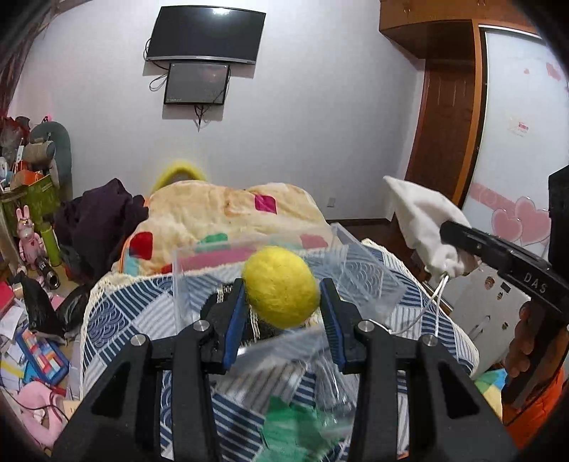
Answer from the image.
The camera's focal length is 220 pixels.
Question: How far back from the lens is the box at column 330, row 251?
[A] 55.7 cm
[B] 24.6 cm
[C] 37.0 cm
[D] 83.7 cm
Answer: C

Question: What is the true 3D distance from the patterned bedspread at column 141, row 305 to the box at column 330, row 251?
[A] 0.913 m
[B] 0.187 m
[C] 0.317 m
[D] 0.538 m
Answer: C

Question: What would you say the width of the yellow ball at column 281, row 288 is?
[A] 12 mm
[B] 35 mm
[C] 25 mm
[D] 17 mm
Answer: B

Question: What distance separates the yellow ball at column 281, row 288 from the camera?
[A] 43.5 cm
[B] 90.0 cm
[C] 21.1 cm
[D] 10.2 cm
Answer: D

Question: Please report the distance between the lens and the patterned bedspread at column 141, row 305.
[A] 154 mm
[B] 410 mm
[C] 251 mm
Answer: C

